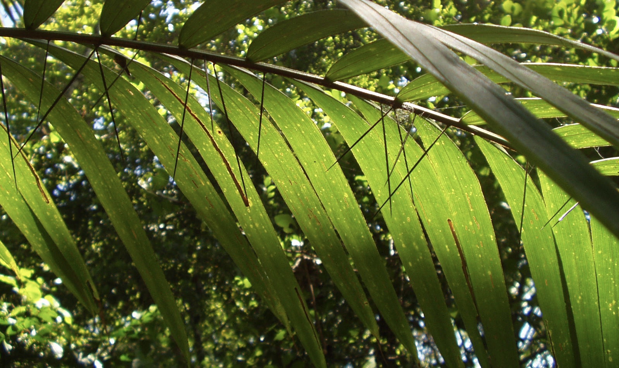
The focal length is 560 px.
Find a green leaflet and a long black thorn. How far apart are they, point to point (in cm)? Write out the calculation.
Green leaflet: at (107, 193), depth ≈ 53.8 cm
Long black thorn: at (231, 135), depth ≈ 47.5 cm
Gap across the image ≈ 13.8 cm
Depth gap = 53.8 − 47.5 = 6.3 cm
Straight-line distance = √(gap across the image² + depth gap²) = √(13.8² + 6.3²) = 15.2 cm
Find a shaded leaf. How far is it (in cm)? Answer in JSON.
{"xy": [300, 33], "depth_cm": 43.2}
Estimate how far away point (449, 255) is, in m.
0.535
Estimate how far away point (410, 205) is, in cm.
53.8
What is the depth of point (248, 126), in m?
0.542
